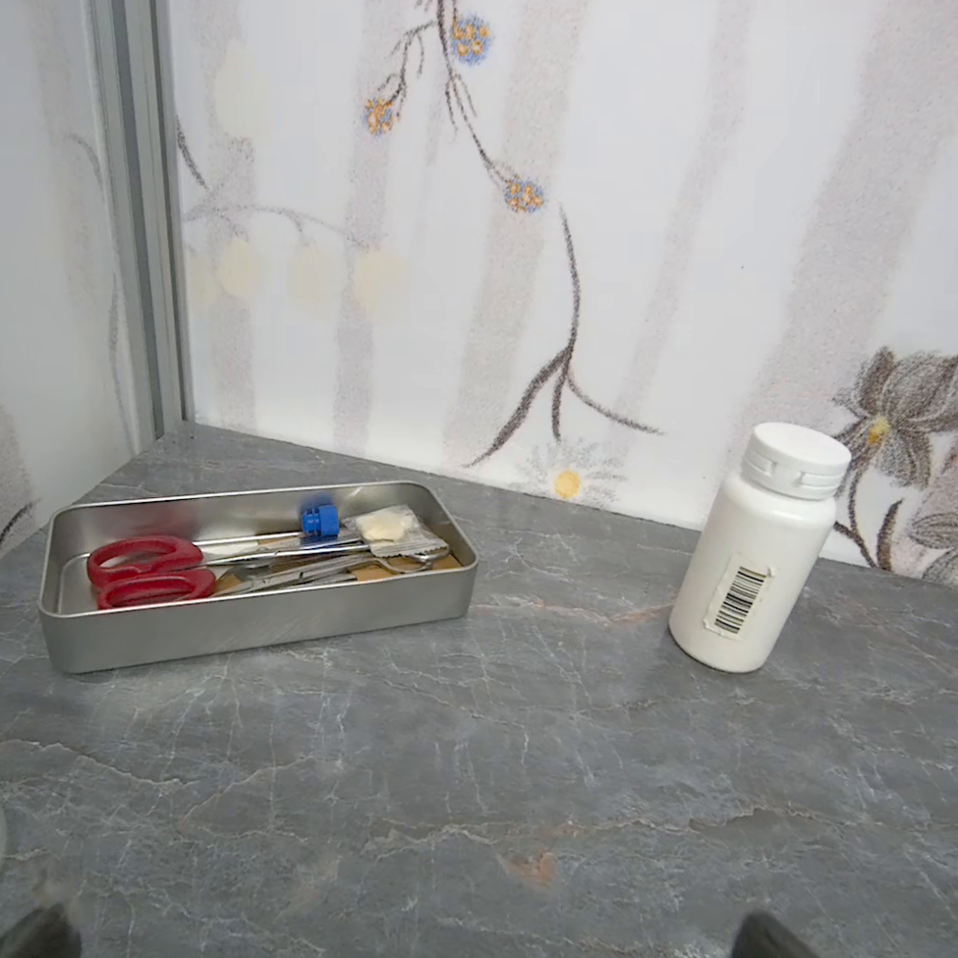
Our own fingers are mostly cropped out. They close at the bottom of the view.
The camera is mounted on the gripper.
**Question:** 10 centimeters forward along the gripper axis — would that still leave it short of the metal tray located at (251,624)? (Y/N)
**Answer:** Y

**Question:** From the fingertips, how far forward (along the gripper axis) is the white bottle located at (753,550)? Tell me briefly.
**Answer:** About 20.9 centimeters along the axis.

**Question:** Relative to the gripper, is the white bottle located at (753,550) on the left? (Y/N)
**Answer:** N

**Question:** what sideways move puts the gripper in line with the metal tray located at (251,624)? Tell me briefly.
**Answer:** Best guess: 6.3 centimeters left.

